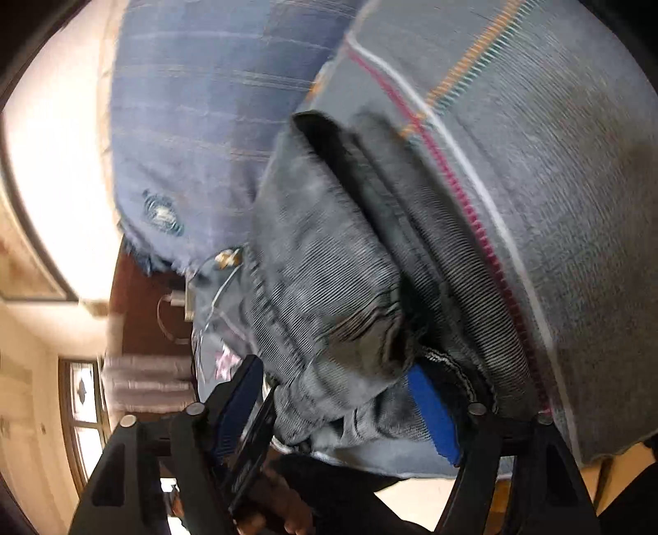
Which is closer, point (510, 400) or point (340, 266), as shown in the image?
point (510, 400)

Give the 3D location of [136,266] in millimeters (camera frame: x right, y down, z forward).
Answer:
(-773, -83, 772)

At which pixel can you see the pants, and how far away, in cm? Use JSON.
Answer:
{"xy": [325, 272], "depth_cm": 13.1}

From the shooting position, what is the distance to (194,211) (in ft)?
1.882

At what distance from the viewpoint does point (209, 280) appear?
0.623 m

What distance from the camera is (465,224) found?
0.320 feet

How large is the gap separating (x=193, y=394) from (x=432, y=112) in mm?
895

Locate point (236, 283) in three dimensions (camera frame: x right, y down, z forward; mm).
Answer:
(-226, -9, 561)

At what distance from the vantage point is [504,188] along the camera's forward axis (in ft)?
0.251

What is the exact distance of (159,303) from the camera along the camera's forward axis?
76.1 centimetres

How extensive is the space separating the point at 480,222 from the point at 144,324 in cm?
97.1

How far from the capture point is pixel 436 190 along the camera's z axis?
0.354ft

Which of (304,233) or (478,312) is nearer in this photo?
(478,312)

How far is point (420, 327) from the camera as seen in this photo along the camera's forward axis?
0.106 metres

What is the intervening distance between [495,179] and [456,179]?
0.021 m

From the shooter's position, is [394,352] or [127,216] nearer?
[394,352]

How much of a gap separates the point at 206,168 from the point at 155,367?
2.132 feet

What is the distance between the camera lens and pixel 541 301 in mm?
68
